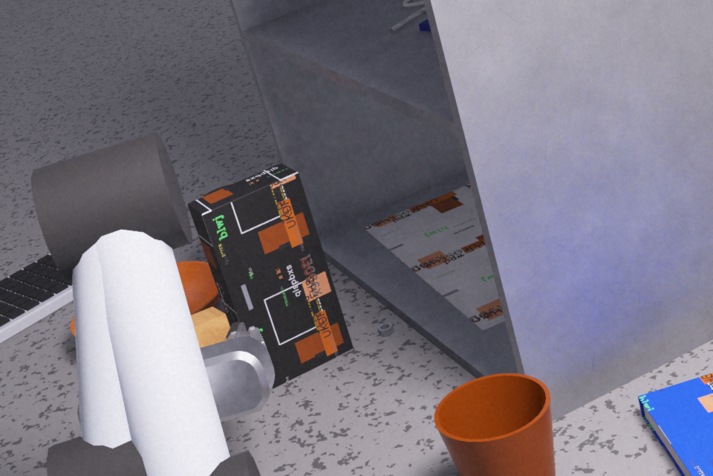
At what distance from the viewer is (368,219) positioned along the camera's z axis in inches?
54.34

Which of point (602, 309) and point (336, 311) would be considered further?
point (336, 311)

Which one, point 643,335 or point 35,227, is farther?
point 35,227

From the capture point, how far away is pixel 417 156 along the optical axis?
1.40 meters

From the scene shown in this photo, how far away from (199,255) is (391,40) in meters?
0.44

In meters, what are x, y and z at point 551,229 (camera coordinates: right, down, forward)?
(0.140, -0.006, 0.923)

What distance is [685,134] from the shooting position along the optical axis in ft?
3.10

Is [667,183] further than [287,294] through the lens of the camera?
No

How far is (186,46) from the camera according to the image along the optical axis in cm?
234.4

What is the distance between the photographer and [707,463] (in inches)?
33.43

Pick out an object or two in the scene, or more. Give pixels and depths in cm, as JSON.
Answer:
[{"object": "box", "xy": [273, 269], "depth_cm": 110.0}]

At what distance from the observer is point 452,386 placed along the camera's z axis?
105.6 centimetres

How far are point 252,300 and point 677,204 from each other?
0.36 m

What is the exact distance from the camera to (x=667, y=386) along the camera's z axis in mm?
973

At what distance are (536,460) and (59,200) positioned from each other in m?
0.35

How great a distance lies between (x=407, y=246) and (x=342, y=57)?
0.849 feet

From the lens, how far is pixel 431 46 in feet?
3.48

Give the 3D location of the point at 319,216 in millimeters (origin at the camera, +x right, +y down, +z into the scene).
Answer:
(-39, -23, 1377)
